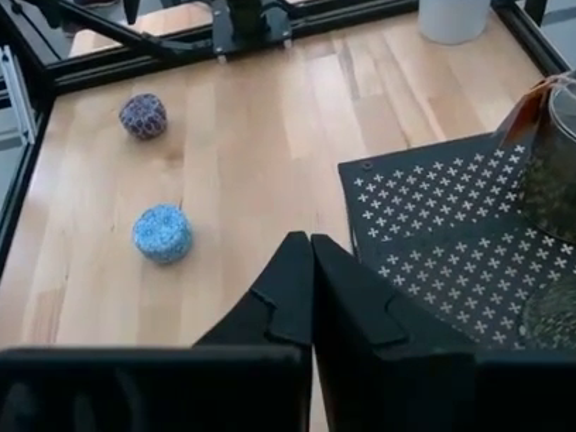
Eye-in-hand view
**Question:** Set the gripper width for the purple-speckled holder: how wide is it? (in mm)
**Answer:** 60 mm wide.

